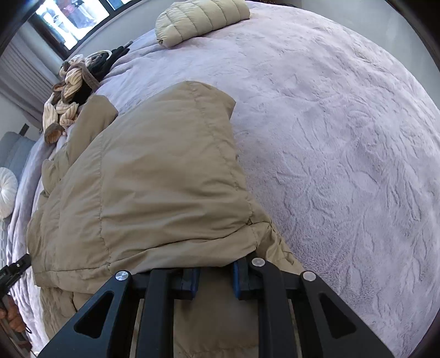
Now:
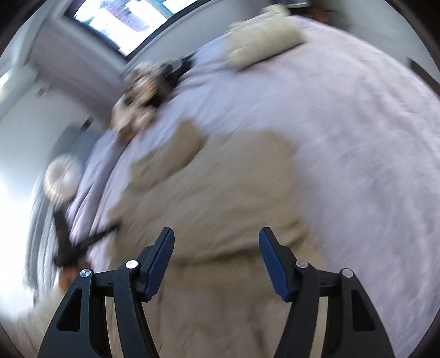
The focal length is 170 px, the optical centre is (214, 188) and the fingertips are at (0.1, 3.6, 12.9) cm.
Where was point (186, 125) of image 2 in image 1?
[91, 104]
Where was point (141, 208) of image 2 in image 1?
[42, 222]
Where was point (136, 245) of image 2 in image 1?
[45, 270]
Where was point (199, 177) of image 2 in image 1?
[88, 165]
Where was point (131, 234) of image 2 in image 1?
[40, 258]
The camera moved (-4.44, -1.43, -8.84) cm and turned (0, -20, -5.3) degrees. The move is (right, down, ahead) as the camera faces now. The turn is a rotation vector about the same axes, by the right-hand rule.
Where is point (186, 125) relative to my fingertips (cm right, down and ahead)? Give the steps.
In image 1: (91, 104)
Lens distortion: too large to triangulate
Depth by eye: about 32.9 cm
Right of the camera: about -5.8 cm
Down from the camera: about -12.9 cm
From the fingertips = (right, down, depth) - fingertips = (-5.8, -12.9, 32.9) - (0.1, 3.6, 12.9) = (-5.9, -16.5, 20.0) cm
Is that point where the fingertips would close? no
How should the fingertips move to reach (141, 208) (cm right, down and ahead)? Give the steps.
In image 1: (42, 222)
Lens distortion: too large to triangulate
Depth by eye: about 32.9 cm
Right of the camera: about -15.2 cm
Down from the camera: about 4.2 cm
From the fingertips = (right, down, depth) - fingertips = (-15.2, 4.2, 32.9) - (0.1, 3.6, 12.9) = (-15.3, 0.6, 20.0) cm
Is that point where the fingertips would close? no
